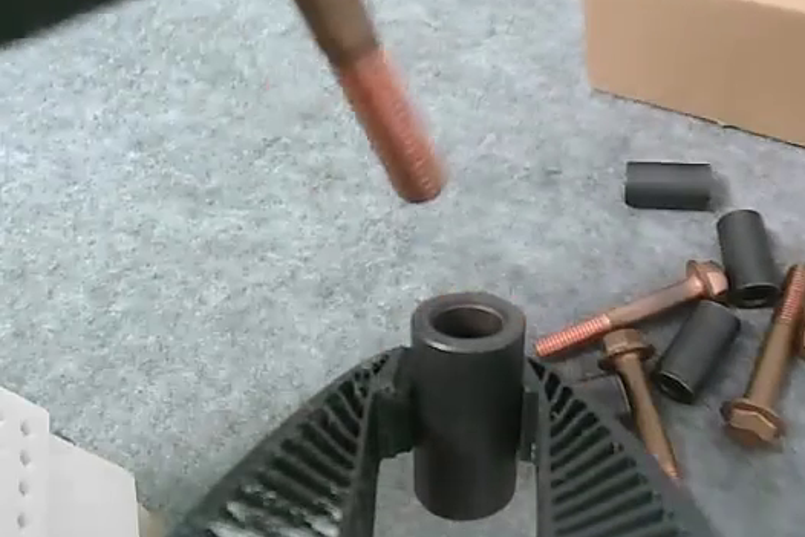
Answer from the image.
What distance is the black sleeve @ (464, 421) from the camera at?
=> 12.2 centimeters
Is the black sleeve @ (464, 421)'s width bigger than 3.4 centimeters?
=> no
